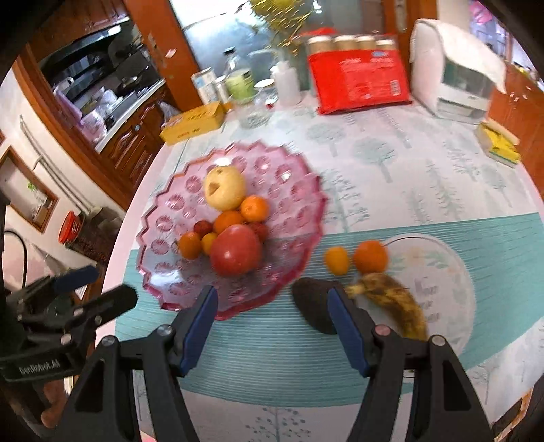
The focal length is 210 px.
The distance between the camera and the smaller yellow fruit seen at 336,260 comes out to 239mm.
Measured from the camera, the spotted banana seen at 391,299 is 193mm away.
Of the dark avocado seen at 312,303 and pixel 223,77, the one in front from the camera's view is the dark avocado seen at 312,303.
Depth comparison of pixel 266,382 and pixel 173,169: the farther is pixel 173,169.
